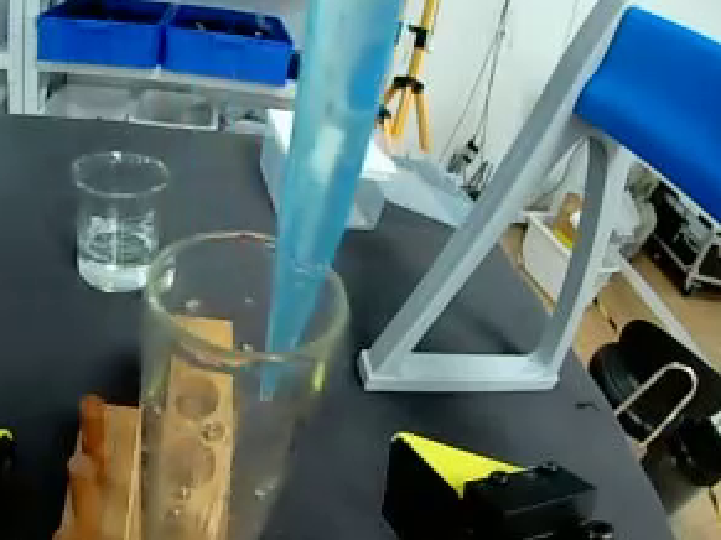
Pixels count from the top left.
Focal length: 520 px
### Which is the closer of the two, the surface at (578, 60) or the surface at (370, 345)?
surface at (578, 60)

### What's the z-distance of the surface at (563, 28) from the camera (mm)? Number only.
2393

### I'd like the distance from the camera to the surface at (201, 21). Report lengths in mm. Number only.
1862

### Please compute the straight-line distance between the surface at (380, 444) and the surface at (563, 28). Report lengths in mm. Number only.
2709

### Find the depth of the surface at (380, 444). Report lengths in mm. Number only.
304

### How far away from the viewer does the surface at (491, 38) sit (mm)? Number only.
2314

